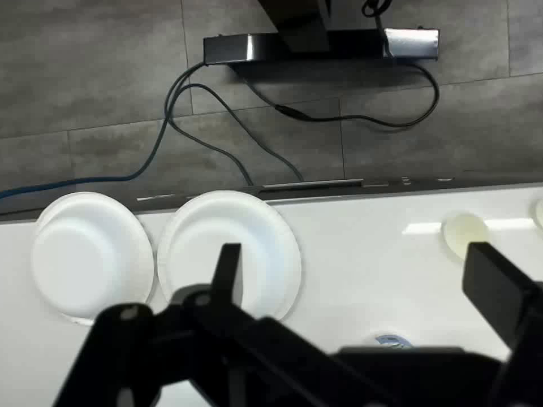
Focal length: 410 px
Quick sanity check: pixel [9, 81] more than 3 m out from the camera?
[1] Yes
[2] No
Answer: 2
I'd like the distance from the camera to pixel [481, 263].
[1] 0.320 m
[2] 0.145 m
[3] 0.030 m
[4] 0.066 m
Answer: 2
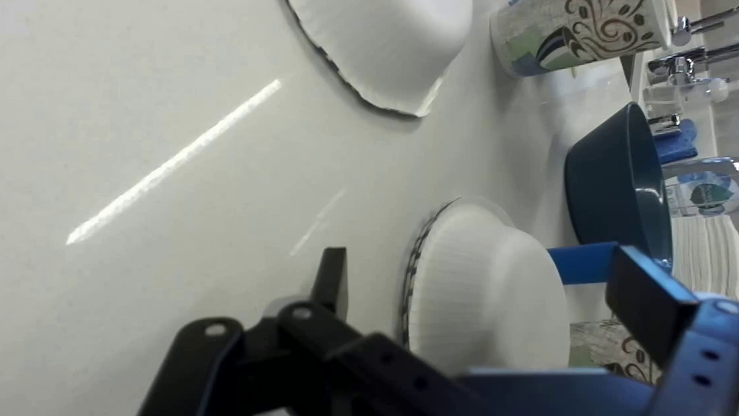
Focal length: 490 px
Quick sanity check: pixel [126, 114] more than 0.3 m out from the camera?
[1] No
[2] Yes
Answer: 1
I'd like the distance from the camera to pixel [734, 61].
[1] 0.603 m
[2] 0.969 m
Answer: 2
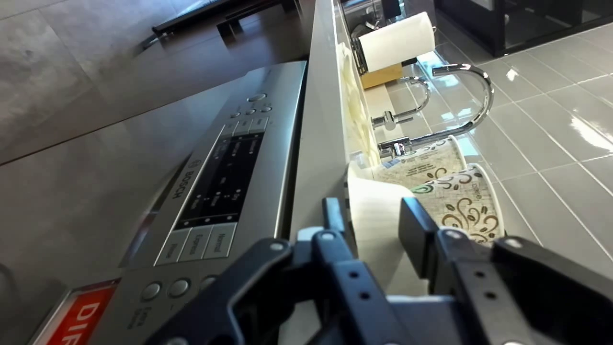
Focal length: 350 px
Quick sanity check: pixel [580, 150] more than 0.8 m out from the camera?
[1] Yes
[2] No
Answer: 1
I'd like the distance from the camera to pixel [424, 132].
[1] 2.118 m
[2] 1.279 m
Answer: 2
